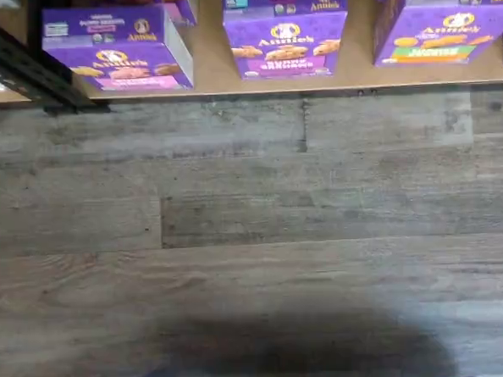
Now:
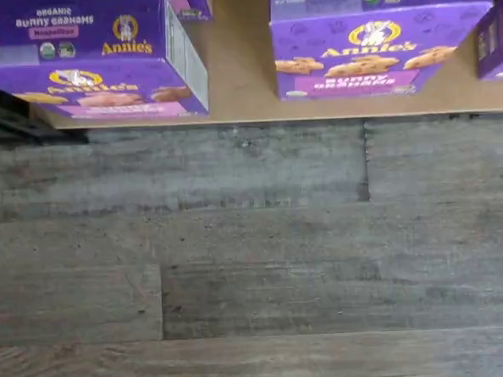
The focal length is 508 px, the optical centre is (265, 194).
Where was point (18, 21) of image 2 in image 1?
[81, 22]
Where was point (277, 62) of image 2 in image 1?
[232, 49]
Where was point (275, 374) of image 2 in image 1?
[239, 271]
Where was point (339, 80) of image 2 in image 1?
[276, 63]
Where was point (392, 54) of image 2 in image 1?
[301, 44]
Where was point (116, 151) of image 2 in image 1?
[129, 117]
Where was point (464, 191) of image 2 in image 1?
[371, 145]
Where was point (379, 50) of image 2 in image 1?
[292, 41]
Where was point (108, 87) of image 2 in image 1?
[129, 63]
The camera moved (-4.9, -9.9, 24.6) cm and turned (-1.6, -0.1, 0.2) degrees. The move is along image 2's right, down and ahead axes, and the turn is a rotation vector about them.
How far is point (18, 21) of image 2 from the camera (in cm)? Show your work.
Same point in image 1: (81, 22)
Lens distortion: small
Without the rotation = (81, 22) rotated by (1.6, 0.1, -0.2) degrees = (80, 7)
Parallax in x = 80 - 18 = 62 px
Pixels from centre = 80 - 265 = -185 px
Depth = (focal length * move right - pixels from centre * move ahead) / parallax = (508 * (-4.9) - (-185) * 24.6) / 62 = (-2489.2 - (-4551)) / 62 = 2061.8 / 62 = 33.3 cm
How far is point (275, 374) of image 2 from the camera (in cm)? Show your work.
Same point in image 1: (239, 271)
Lens distortion: small
Without the rotation = (239, 271) rotated by (1.6, 0.1, -0.2) degrees = (240, 257)
Parallax in y = 257 - 374 = -117 px
Pixels from centre = 257 - 194 = 63 px
Depth = (focal length * move down - pixels from centre * move ahead) / parallax = (508 * (-9.9) - 63 * 24.6) / (-117) = (-5029.2 - 1549.8) / (-117) = -6579 / (-117) = 56.2 cm
